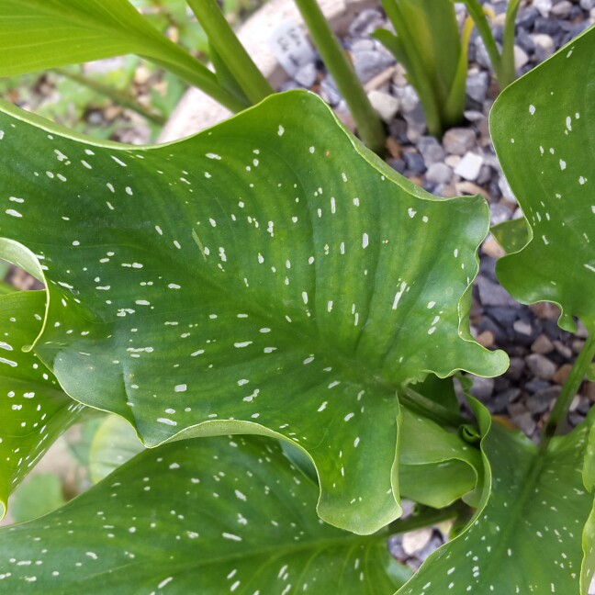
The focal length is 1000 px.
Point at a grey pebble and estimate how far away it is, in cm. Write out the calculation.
Position in the image: (371, 63)
Endpoints: (353, 67), (393, 58)
Size in pixels = √((393 − 353)² + (67 − 58)²) = 41 px
Actual size ≈ 2.2 cm
Distance from the camera = focal length × actual size ÷ size in pixels = 1000 × 2.2 ÷ 41 = 53.7 cm
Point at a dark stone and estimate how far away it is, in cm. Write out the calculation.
Position in the image: (493, 293)
Endpoints: (477, 283), (513, 305)
Size in pixels = √((513 − 477)² + (305 − 283)²) = 42 px
Actual size ≈ 2.1 cm
Distance from the camera = focal length × actual size ÷ size in pixels = 1000 × 2.1 ÷ 42 = 50.0 cm
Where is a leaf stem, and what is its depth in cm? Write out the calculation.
Position in the image: (426, 518)
Endpoints: (388, 529), (466, 506)
Size in pixels = √((466 − 388)² + (529 − 506)²) = 81 px
Actual size ≈ 3.6 cm
Distance from the camera = focal length × actual size ÷ size in pixels = 1000 × 3.6 ÷ 81 = 44.4 cm
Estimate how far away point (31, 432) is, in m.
0.388
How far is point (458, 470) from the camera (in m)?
0.419
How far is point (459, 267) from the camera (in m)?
0.348
